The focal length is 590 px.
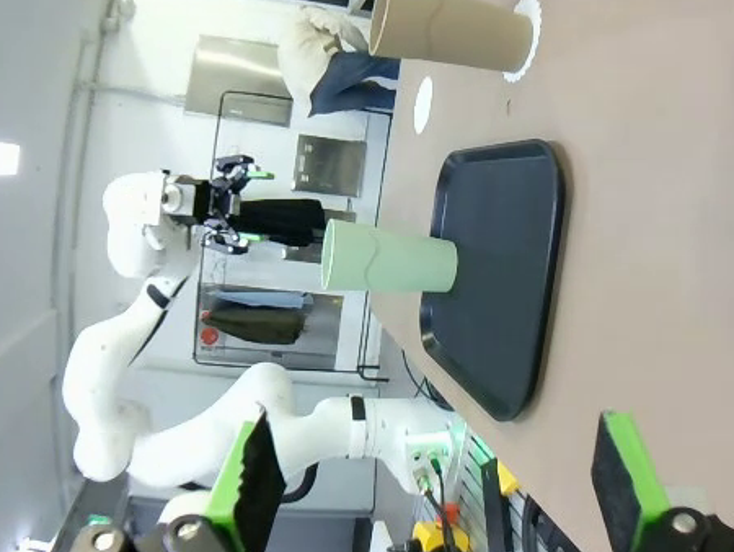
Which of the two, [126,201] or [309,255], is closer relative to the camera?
[126,201]

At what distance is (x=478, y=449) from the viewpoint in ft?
3.117

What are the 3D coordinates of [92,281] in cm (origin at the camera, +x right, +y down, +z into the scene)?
(-204.1, 4.7, 407.8)

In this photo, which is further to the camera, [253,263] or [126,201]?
[253,263]

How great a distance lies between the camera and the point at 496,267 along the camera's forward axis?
0.594 meters

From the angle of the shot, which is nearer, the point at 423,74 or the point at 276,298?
the point at 423,74

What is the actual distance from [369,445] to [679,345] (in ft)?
2.595

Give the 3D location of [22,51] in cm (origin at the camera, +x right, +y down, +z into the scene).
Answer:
(-189.7, -118.5, 267.6)

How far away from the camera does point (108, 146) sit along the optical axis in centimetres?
398.6

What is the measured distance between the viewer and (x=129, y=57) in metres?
3.930

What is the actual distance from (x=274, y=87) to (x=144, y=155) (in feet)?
3.518

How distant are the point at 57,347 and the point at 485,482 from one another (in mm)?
3830

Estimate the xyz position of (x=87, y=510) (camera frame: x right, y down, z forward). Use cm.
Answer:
(-213.1, 173.7, 388.1)

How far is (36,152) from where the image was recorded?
3166 mm

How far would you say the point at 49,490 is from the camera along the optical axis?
12.211 ft

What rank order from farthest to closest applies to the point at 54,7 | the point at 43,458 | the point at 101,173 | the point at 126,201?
the point at 101,173
the point at 43,458
the point at 54,7
the point at 126,201

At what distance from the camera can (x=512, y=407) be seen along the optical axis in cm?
51.0

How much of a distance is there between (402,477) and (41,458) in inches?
140.49

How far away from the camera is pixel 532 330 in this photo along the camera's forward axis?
1.663 ft

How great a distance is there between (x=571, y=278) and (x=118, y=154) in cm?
416.4

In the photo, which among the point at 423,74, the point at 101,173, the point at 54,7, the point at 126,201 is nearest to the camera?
the point at 126,201

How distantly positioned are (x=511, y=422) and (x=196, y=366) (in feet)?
13.297

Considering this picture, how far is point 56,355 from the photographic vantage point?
3834mm
